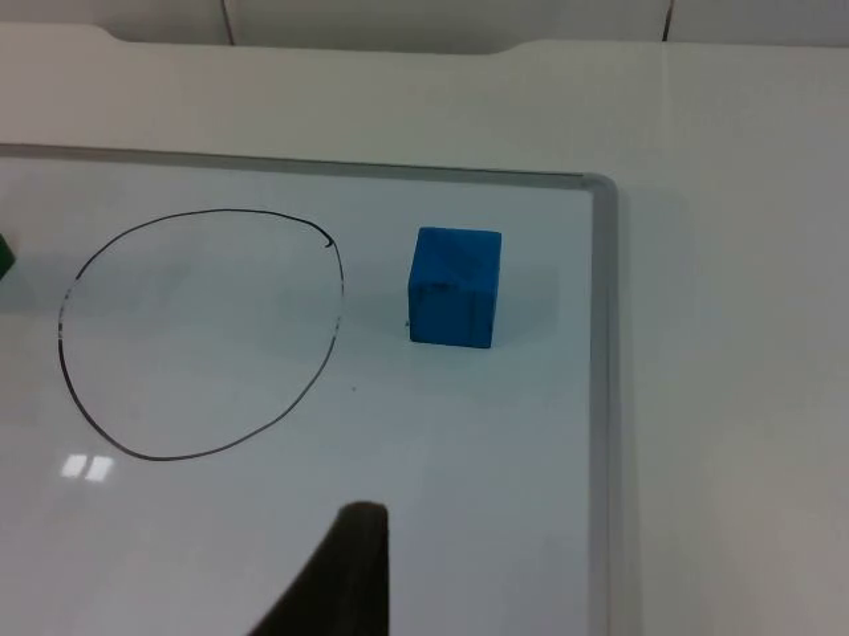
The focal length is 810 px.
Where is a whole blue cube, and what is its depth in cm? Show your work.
Position in the image: (453, 290)
Opposite edges: (447, 343), (458, 230)
Apparent size = √((458 − 447)² + (343 − 230)²) = 114 px
True size ≈ 6.6 cm
Depth = focal length × true size / apparent size = 810 × 6.6 / 114 = 46.9 cm
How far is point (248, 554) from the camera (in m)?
0.397
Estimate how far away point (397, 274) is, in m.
0.521
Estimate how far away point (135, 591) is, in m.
0.388
